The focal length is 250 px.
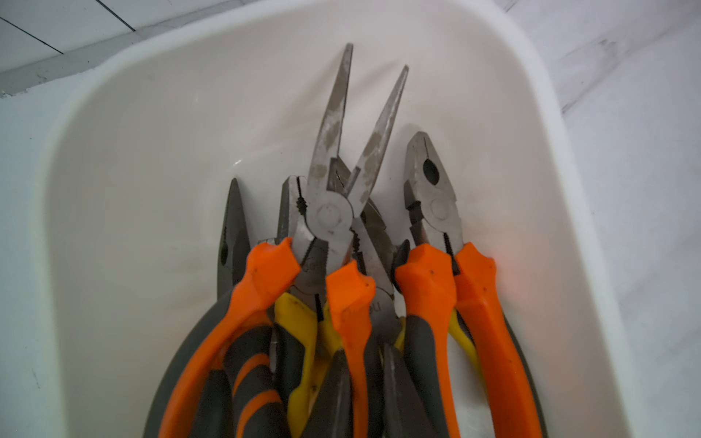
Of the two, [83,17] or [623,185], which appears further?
[83,17]

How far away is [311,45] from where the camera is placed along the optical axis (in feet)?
0.294

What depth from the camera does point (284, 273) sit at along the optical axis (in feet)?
0.272

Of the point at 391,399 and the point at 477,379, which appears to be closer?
the point at 391,399

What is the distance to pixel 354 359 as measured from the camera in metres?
0.073

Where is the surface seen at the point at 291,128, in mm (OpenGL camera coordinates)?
(-38, 46, -132)

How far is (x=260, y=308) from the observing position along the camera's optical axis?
0.082m

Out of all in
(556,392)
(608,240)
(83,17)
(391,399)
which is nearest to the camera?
(391,399)

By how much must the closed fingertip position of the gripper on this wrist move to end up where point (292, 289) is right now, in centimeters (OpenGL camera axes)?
(-2.9, 2.3, -0.6)

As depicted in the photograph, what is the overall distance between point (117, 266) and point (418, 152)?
128mm

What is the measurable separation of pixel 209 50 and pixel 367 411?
11.7cm

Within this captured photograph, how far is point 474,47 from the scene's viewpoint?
76 millimetres

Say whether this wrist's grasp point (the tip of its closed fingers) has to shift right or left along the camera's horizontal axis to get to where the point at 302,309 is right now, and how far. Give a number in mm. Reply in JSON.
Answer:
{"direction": "left", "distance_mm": 25}

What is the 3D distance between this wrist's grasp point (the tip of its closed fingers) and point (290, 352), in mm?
28

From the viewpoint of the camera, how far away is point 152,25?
0.504 feet

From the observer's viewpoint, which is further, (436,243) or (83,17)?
(83,17)

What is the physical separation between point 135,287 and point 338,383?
92 millimetres

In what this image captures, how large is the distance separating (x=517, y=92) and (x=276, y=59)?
83 mm

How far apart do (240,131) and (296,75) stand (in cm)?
4.4

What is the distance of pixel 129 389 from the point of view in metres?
0.089

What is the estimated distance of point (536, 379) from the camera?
91 millimetres

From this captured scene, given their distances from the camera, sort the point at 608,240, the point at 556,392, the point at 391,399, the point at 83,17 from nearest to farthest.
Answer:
the point at 391,399 < the point at 556,392 < the point at 608,240 < the point at 83,17

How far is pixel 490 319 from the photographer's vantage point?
9.3 cm

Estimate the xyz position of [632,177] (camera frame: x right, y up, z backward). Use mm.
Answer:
(136, 20, -123)

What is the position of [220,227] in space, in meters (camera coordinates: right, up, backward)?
(-0.078, -0.004, -0.135)

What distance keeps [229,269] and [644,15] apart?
0.778 feet

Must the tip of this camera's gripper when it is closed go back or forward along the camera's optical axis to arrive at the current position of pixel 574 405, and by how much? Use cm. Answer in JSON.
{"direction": "back", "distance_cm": 1.9}
